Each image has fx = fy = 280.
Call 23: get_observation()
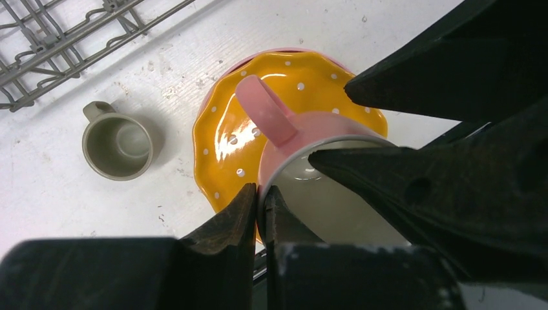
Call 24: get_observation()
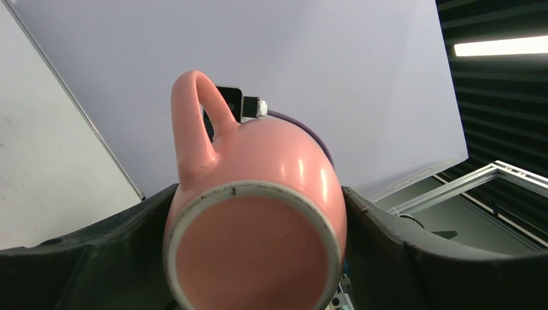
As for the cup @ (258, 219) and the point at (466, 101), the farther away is the point at (466, 101).
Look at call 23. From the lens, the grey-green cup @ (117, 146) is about 309mm away.
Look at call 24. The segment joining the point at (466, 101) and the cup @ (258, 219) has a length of 2966mm.
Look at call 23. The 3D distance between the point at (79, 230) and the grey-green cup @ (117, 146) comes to 121mm.
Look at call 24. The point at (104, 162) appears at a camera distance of 638mm.
